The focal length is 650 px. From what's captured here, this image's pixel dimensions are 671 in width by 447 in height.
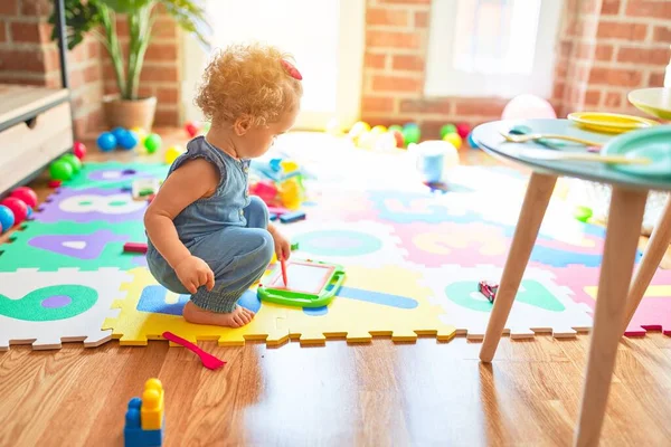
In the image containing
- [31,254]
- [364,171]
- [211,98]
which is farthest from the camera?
[364,171]

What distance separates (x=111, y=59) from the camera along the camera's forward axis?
2.73 m

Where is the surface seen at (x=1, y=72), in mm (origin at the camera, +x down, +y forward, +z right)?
(-515, 2215, -1135)

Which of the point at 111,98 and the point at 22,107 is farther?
the point at 111,98

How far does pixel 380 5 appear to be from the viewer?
104 inches

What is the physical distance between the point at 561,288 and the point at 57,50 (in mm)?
1898

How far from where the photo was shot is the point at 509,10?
2691mm

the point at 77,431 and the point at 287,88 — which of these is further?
the point at 287,88

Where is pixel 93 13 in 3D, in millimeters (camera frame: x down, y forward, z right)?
(-768, 2387, -887)

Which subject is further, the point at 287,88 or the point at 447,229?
the point at 447,229

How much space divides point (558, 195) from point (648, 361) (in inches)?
37.9

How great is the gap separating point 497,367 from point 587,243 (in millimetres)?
690

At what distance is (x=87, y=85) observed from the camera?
2594 mm

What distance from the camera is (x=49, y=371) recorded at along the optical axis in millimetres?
1018

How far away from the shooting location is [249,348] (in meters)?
1.11

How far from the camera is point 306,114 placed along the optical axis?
2.83 m

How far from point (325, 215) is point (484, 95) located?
1.28 metres

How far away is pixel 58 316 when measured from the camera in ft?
3.81

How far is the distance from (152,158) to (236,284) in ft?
4.27

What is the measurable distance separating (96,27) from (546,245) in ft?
6.45

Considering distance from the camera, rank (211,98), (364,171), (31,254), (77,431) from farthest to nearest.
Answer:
(364,171)
(31,254)
(211,98)
(77,431)

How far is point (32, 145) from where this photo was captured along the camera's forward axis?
1.83 m

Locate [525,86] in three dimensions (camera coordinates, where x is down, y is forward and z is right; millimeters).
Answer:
(-575, 2736, 796)
